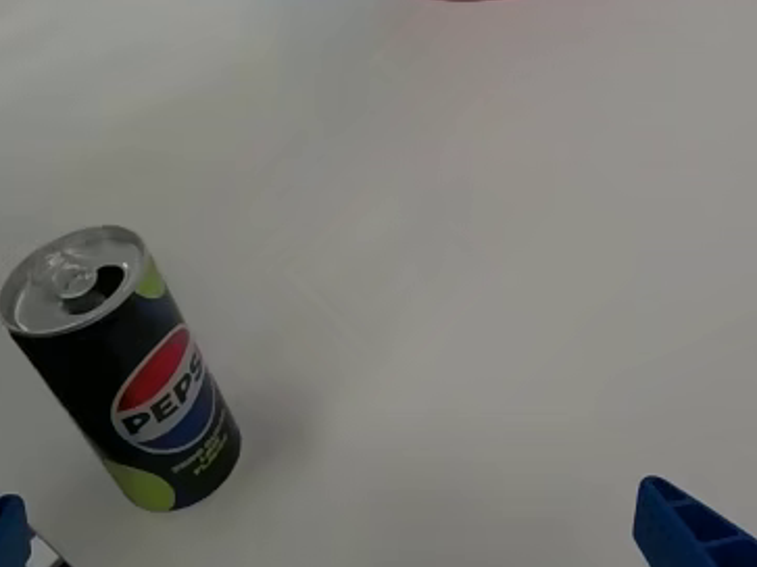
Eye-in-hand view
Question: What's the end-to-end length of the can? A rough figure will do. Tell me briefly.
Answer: That's around 4 in.

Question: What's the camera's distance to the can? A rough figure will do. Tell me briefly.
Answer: 10 in from the camera.

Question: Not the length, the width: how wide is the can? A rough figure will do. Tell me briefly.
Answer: I'd say 2 in.

